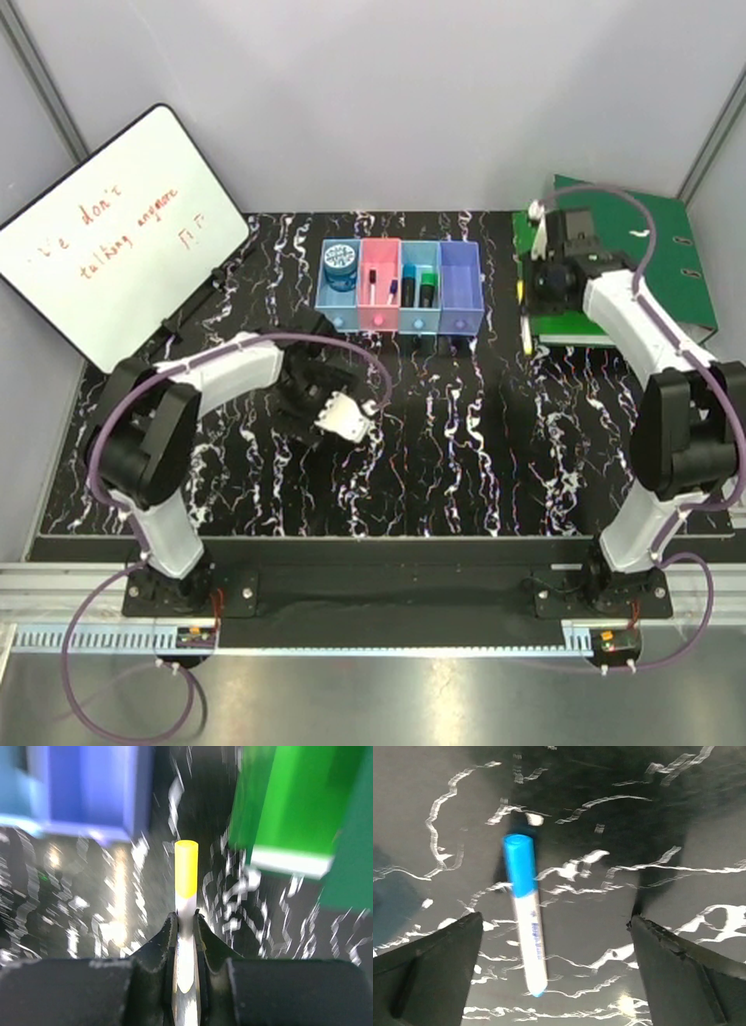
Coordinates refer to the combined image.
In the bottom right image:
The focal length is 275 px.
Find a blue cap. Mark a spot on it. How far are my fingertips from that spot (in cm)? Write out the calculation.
Where the fingertips would meet: at (557, 921), depth ≈ 14.9 cm
Blue cap: at (519, 866), depth ≈ 13.3 cm
Forward = object depth − fingertip depth = 13.3 − 14.9 = -1.6 cm
Right of the fingertips ≈ -1.8 cm
Down from the fingertips ≈ -2.9 cm
Distance = √(forward² + right² + down²) = √((-1.6)² + (-1.8)² + (-2.9)²) = 3.8 cm
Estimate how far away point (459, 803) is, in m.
0.127
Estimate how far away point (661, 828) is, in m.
0.118
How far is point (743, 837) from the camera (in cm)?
11.4
